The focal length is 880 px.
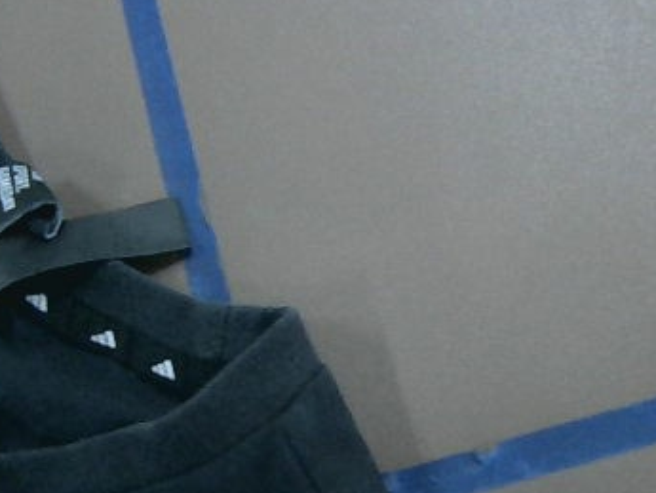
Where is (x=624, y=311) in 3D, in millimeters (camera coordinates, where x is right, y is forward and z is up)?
(69, 202, -15)

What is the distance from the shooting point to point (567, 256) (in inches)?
8.22

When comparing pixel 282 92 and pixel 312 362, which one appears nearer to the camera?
pixel 312 362

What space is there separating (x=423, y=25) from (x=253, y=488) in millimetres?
126

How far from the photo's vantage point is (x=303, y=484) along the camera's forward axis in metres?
0.197

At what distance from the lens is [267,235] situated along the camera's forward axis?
226 millimetres

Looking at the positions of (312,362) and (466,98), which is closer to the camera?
(312,362)

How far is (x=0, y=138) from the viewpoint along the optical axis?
25.1cm

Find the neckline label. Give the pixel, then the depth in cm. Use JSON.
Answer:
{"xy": [8, 198], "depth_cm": 23.0}

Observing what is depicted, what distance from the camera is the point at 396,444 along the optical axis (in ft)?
0.670

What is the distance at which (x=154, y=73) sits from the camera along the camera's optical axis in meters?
0.247

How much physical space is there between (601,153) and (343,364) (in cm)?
8.2

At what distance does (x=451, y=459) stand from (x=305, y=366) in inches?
1.58

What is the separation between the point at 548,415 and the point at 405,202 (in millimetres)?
63

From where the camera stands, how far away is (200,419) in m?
0.201

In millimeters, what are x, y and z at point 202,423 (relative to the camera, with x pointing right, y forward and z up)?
(-29, 201, -41)

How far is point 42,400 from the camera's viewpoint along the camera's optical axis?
22.1 cm

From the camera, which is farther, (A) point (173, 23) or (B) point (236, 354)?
(A) point (173, 23)
